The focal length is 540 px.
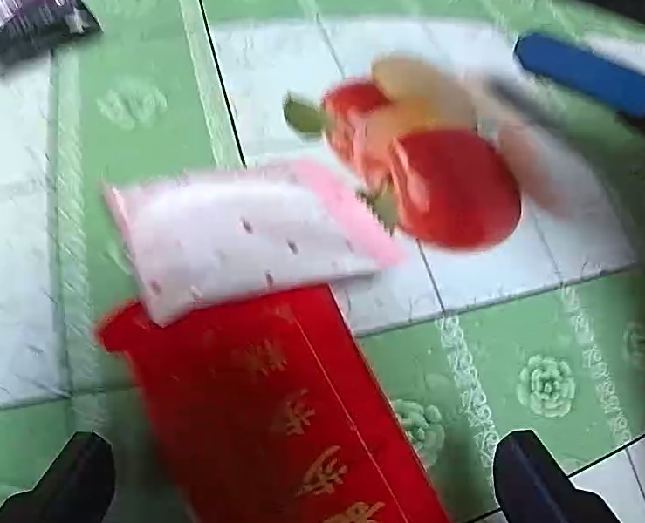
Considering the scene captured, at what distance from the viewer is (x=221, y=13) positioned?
0.201m

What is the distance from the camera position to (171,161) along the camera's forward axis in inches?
6.31

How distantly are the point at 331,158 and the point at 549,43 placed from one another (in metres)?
0.094

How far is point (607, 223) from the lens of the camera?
0.613ft

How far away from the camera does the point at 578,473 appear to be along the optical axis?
135mm

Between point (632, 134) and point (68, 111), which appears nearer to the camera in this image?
point (68, 111)

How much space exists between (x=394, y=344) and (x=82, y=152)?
11.2cm

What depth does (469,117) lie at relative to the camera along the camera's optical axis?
197 millimetres

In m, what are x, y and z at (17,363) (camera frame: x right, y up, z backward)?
(-0.079, -0.025, -0.121)

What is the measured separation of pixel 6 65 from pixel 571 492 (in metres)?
0.220

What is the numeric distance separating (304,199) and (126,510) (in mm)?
92

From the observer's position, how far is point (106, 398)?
122mm

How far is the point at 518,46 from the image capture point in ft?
0.591

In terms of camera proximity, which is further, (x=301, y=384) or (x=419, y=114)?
(x=419, y=114)

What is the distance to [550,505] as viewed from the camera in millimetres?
83

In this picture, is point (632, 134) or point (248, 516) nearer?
point (248, 516)

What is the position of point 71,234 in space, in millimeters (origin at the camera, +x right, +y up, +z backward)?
(-71, 8, -142)
